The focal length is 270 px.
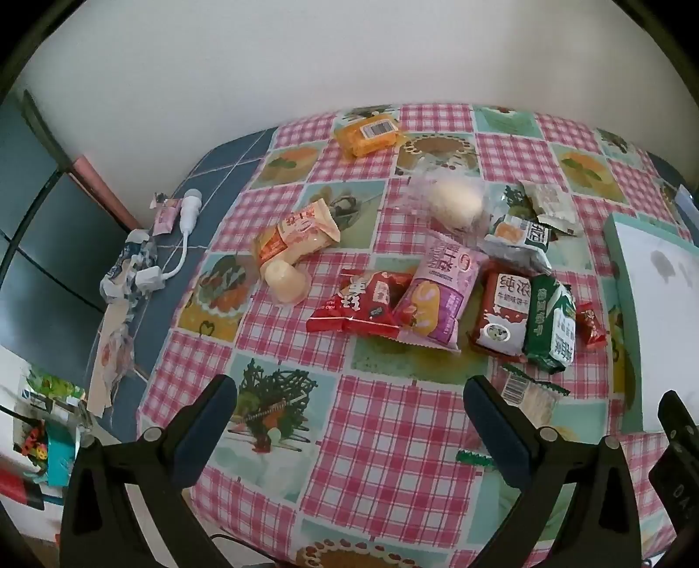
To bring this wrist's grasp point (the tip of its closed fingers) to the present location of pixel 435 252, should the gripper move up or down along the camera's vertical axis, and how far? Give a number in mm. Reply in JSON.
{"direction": "up", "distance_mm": 74}

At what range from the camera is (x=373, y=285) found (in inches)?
7.78

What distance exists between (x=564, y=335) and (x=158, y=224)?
2.025 ft

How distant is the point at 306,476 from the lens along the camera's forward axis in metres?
0.179

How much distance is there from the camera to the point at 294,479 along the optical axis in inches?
7.04

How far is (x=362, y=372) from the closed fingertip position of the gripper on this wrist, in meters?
0.090

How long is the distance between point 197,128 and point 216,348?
69.1 cm

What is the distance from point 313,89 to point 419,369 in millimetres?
564

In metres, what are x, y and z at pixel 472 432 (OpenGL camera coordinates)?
(0.093, -0.099, -0.167)

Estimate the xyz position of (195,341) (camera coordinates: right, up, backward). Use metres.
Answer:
(-0.185, -0.051, -0.284)

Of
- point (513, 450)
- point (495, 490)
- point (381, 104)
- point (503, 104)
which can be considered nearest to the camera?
point (513, 450)

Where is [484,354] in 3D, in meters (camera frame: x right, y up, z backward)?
(0.106, -0.043, -0.187)

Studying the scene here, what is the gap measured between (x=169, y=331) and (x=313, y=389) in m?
0.234

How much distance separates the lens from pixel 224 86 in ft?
1.457

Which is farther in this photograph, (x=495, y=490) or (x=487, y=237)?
(x=487, y=237)

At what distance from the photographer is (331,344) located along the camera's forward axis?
0.236m

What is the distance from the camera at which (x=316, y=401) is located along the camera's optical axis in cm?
21.4

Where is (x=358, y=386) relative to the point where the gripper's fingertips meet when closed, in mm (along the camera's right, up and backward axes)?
(8, -36, -81)

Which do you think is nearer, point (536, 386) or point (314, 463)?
point (536, 386)

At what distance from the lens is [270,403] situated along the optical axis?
0.223 meters

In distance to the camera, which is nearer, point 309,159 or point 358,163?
point 358,163

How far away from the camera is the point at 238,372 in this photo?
0.814 ft

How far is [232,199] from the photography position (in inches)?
16.21

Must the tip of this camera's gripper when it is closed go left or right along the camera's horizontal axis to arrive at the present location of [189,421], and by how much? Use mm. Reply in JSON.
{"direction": "left", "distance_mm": 50}

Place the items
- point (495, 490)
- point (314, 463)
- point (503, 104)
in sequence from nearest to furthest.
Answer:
point (495, 490)
point (314, 463)
point (503, 104)

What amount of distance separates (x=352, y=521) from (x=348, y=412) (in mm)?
92

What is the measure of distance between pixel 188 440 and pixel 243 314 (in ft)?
0.759
